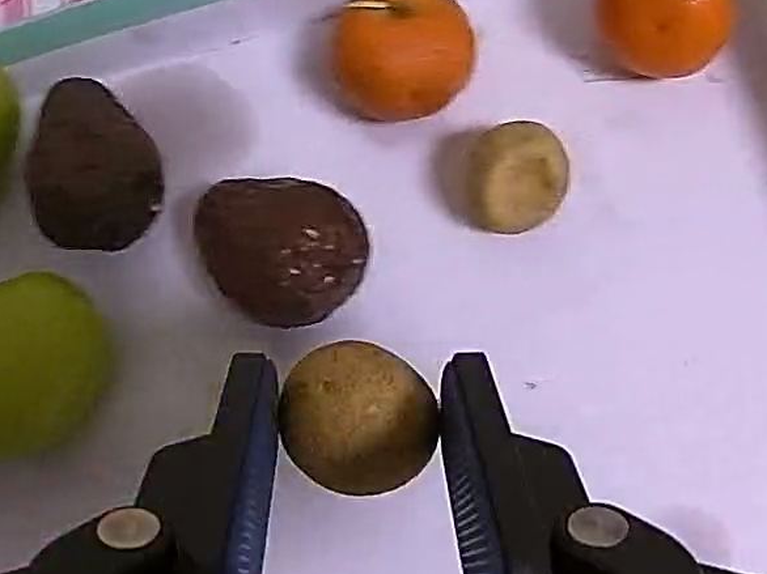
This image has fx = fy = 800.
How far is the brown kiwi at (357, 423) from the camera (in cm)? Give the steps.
True span ≈ 2.5 cm
Opposite edges: (357, 341), (357, 497)
Span in pixels = 497 - 341 = 156 px
Distance from the camera = focal length × true span / span in pixels = 800 × 2.5 / 156 = 12.8 cm
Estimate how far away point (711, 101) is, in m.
0.194
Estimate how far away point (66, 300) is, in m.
0.177
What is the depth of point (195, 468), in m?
0.089
